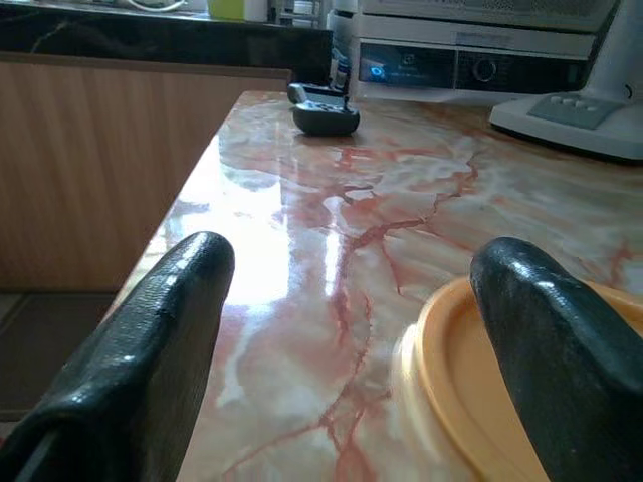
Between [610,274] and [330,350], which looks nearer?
[330,350]

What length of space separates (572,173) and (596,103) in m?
0.195

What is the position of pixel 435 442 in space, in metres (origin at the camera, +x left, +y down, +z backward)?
(-0.036, 0.065, -0.132)

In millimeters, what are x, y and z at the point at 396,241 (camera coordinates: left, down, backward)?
(-59, 0, -340)

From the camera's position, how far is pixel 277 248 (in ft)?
1.029

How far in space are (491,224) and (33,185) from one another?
1.143m

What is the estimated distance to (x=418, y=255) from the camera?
0.324 m

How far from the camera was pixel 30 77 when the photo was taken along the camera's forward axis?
3.054 feet

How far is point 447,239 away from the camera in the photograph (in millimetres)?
350

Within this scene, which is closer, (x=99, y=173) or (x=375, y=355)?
(x=375, y=355)

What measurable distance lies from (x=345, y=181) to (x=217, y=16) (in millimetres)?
792

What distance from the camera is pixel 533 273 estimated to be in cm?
8.1

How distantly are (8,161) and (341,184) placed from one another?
1.014 metres

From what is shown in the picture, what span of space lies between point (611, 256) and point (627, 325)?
33.7 cm

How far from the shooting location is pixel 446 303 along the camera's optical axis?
0.175 m

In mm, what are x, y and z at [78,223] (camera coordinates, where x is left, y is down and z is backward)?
(678, -49, -1116)

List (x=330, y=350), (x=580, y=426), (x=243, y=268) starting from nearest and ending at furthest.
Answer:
1. (x=580, y=426)
2. (x=330, y=350)
3. (x=243, y=268)

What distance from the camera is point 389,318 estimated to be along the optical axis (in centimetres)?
25.8

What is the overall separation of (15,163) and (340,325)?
44.69 inches

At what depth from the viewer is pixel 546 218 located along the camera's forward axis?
0.401m

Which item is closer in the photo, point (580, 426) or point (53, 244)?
point (580, 426)

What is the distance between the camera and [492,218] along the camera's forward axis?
1.284ft

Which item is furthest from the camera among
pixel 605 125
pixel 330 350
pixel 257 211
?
pixel 605 125
